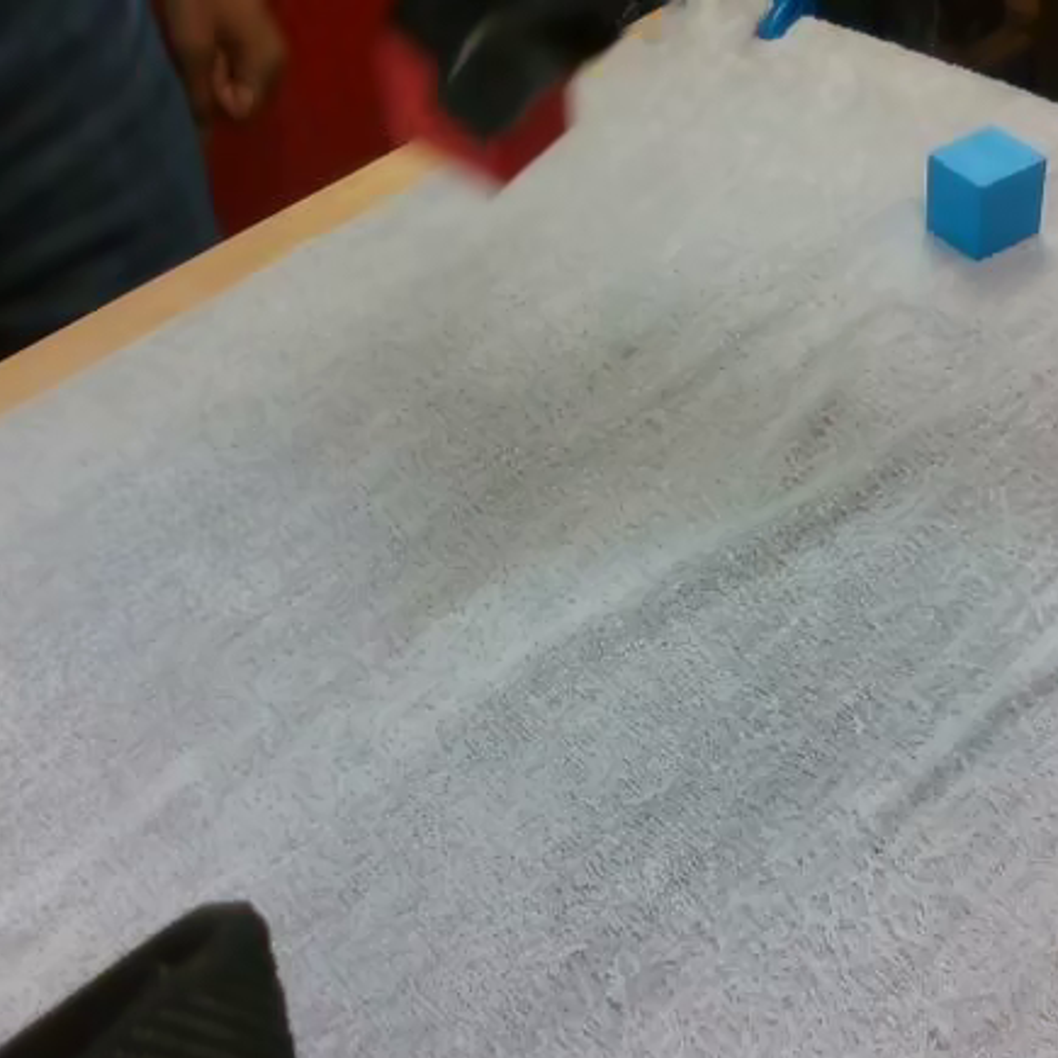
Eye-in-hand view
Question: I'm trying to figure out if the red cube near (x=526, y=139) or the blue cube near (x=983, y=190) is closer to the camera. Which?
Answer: red cube

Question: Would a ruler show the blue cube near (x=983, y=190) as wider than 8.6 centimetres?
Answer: no

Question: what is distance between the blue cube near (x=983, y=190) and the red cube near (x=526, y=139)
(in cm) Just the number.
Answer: 30.8

